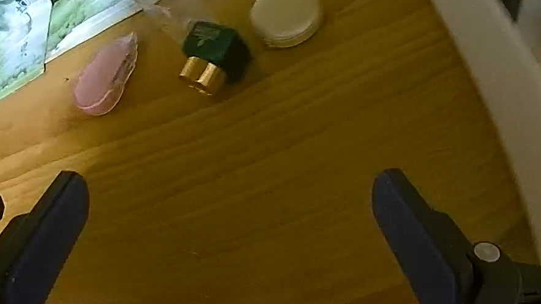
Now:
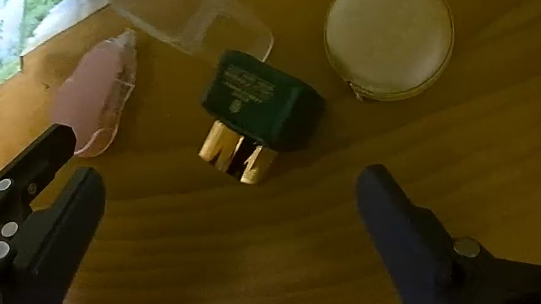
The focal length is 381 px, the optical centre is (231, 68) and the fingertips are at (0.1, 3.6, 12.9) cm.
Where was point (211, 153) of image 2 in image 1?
[188, 73]
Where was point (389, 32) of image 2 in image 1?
[284, 10]
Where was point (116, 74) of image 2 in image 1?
[124, 57]
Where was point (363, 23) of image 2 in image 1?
[270, 6]
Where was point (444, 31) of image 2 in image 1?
[315, 6]
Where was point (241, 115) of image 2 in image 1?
[203, 47]
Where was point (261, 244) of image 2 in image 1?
[216, 143]
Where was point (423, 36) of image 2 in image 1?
[303, 10]
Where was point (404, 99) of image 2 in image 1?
[294, 46]
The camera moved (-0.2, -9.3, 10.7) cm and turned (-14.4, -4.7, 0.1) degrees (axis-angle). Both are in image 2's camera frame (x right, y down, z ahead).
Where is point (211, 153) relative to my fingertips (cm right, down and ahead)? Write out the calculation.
Match in image 1: (188, 73)
Lens distortion: small
Without the rotation = (188, 73) rotated by (14.4, 4.7, -0.1) degrees = (219, -24)
Disparity in y = -24 - 153 = -177 px
Pixels from centre = -24 - 68 = -92 px
Depth = (focal length * move down - pixels from centre * move ahead) / disparity = (381 * (-9.3) - (-92) * 10.7) / (-177) = (-3543.3 - (-984.4)) / (-177) = -2558.9 / (-177) = 14.5 cm
Right of the camera = (x - centre x) * depth / focal length = (211 - 231) * 14.5 / 381 = -0.8 cm
Down from the camera = (y - centre y) * depth / focal length = (153 - 68) * 14.5 / 381 = 3.2 cm
From the fingertips = (right, down, depth) - fingertips = (-0.8, 3.2, 14.5) - (0.1, 3.6, 12.9) = (-0.9, -0.4, 1.6) cm
If I closed now, would that point be between the fingertips? no
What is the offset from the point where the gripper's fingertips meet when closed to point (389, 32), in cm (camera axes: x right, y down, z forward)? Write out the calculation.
Match in image 1: (284, 10)
Lens distortion: small
Without the rotation = (284, 10) rotated by (14.4, 4.7, -0.1) degrees = (322, -96)
Disparity in y = -96 - 32 = -128 px
Pixels from centre = -96 - 68 = -164 px
Depth = (focal length * move down - pixels from centre * move ahead) / disparity = (381 * (-9.3) - (-164) * 10.7) / (-128) = (-3543.3 - (-1754.8)) / (-128) = -1788.5 / (-128) = 14.0 cm
Right of the camera: about 6.2 cm
Down from the camera: about -1.4 cm
From the fingertips = (right, down, depth) - fingertips = (6.2, -1.4, 14.0) - (0.1, 3.6, 12.9) = (6.1, -5.0, 1.1) cm
If I closed now, would that point be between the fingertips? no
